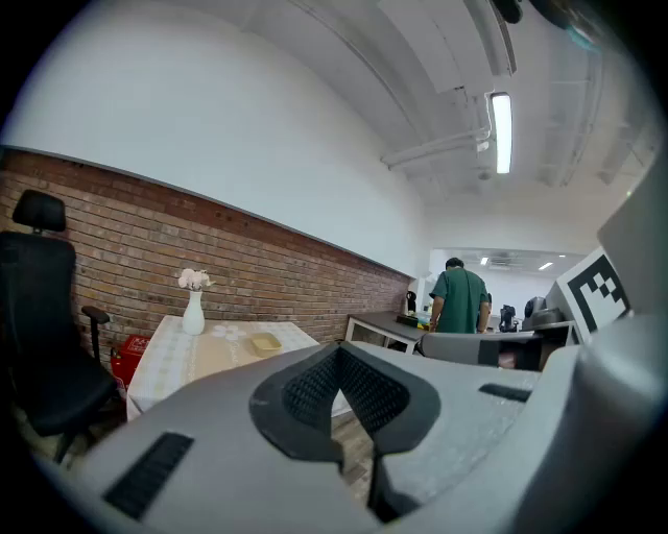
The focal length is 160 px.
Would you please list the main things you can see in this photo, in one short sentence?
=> I can see a black office chair, a brick wall, a table with a cloth, a vase of flowers, a yellowish tray, a person in a green shirt and a ceiling light.
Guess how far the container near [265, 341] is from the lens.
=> About 2.3 ft.
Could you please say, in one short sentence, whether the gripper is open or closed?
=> The gripper appears to be closed, with its dark fingers meeting at the tips.
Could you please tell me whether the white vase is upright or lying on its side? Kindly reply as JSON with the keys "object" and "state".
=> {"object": "white vase", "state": "upright"}
